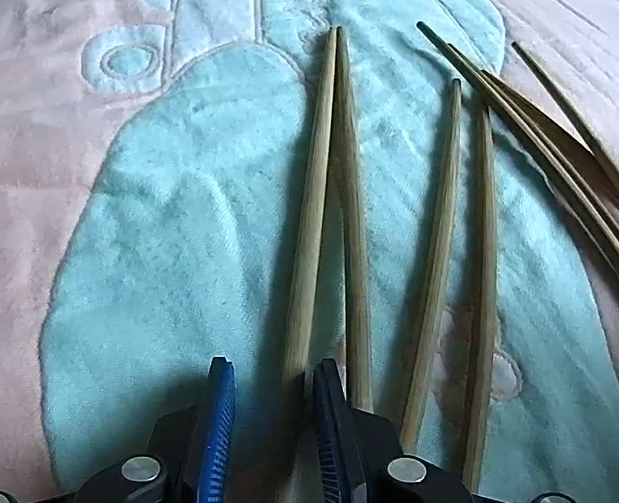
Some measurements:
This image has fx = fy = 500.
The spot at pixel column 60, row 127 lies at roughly 16.8 cm from the camera.
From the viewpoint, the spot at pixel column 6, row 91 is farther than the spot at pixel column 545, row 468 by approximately 5.3 cm.
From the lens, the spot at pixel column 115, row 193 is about 15.5 cm away.
